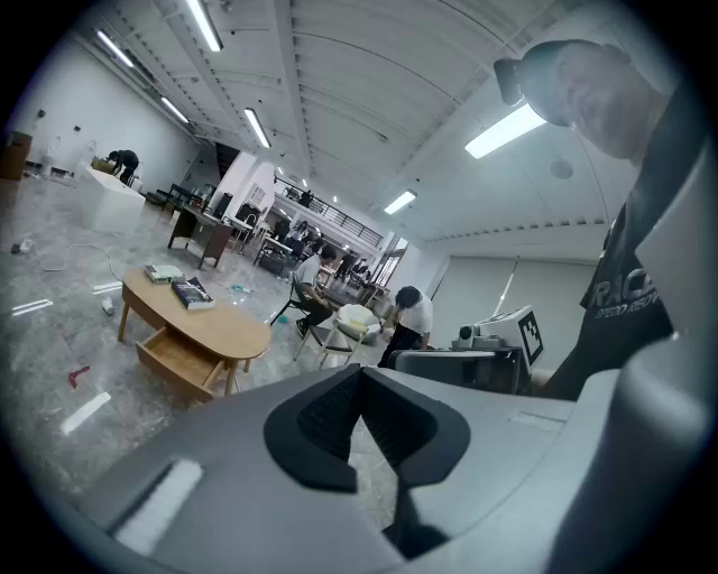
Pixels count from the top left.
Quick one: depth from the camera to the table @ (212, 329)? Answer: ~72 centimeters
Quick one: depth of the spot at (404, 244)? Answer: ~530 centimeters
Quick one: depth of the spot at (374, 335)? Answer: ~322 centimeters
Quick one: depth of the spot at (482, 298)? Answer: ~261 centimeters
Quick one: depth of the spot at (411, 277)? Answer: ~485 centimeters
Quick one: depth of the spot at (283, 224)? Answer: ~481 centimeters
